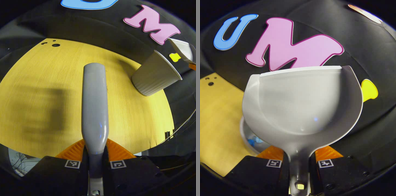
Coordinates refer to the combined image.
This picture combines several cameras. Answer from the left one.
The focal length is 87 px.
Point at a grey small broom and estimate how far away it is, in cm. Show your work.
Position in the image: (94, 108)
Edge pixels: (81, 129), (108, 129)
Size in pixels = 108 - 81 = 27 px
Physical size: about 3.4 cm
Depth = focal length * physical size / size in pixels = 87 * 3.4 / 27 = 11.0 cm
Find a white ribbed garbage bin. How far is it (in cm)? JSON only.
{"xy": [154, 75], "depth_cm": 32.6}
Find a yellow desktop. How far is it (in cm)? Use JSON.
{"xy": [31, 89], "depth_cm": 24.8}
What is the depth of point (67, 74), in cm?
33.2
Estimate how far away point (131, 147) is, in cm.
27.8
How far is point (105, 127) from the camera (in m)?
0.104
